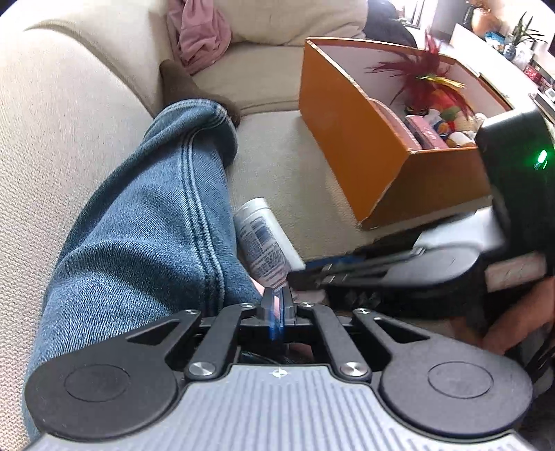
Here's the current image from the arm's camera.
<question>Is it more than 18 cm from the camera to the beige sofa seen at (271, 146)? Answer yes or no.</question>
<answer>Yes.</answer>
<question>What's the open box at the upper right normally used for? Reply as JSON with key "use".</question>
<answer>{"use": "holding and storing loose items"}</answer>
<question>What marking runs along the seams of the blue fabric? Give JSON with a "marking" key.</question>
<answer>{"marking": "light-coloured contrast stitching"}</answer>
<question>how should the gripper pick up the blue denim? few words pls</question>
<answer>Pinch a fold, lift slowly</answer>
